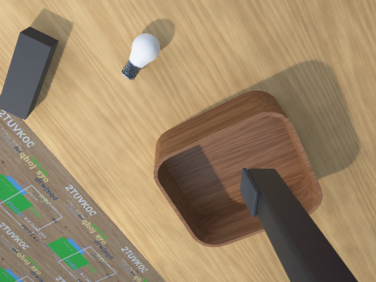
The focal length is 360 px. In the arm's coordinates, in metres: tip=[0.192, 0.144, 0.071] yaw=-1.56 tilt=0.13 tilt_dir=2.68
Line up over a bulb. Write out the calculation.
Bulb: at (141, 54)
Spot straight below the gripper: (144, 65)
Error right in the picture: about -0.001 m
Error up in the picture: about 0.009 m
Picture right, in the arm's axes = (cos(yaw), sin(yaw)) = (cos(-1.56), sin(-1.56)) = (0.011, -1.000)
Picture up, in the arm's axes = (-sin(yaw), cos(yaw)) = (1.000, 0.011)
Move = error right * picture right + error up * picture up = -0.001 * (0.011, -1.000) + 0.009 * (1.000, 0.011) = (0.009, 0.001) m
Target = tip + move = (0.192, 0.144) + (0.009, 0.001) = (0.201, 0.145) m
Length of the move = sqrt(0.009^2 + 0.001^2) = 0.009 m
Lined up already (within 0.02 m)? 0.009 < 0.02, so yes
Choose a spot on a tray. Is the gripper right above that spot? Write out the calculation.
Tray: at (220, 161)
Spot straight below the gripper: (144, 65)
Error right in the picture: about 0.065 m
Error up in the picture: about -0.087 m
Picture right, in the arm's axes = (cos(yaw), sin(yaw)) = (cos(-1.56), sin(-1.56)) = (0.011, -1.000)
Picture up, in the arm's axes = (-sin(yaw), cos(yaw)) = (1.000, 0.011)
Move = error right * picture right + error up * picture up = 0.065 * (0.011, -1.000) + (-0.087) * (1.000, 0.011) = (-0.086, -0.066) m
Target = tip + move = (0.192, 0.144) + (-0.086, -0.066) = (0.106, 0.078) m
Length of the move = sqrt((-0.086)^2 + (-0.066)^2) = 0.108 m
Lined up (within 0.02 m)? 0.108 >= 0.02, so no
